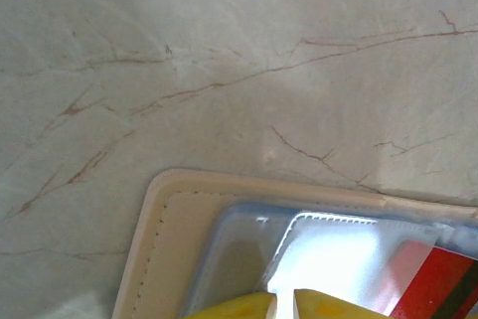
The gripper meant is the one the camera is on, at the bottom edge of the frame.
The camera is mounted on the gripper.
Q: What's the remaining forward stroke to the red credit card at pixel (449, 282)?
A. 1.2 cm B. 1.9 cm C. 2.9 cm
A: C
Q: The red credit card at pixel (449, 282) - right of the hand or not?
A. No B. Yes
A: B
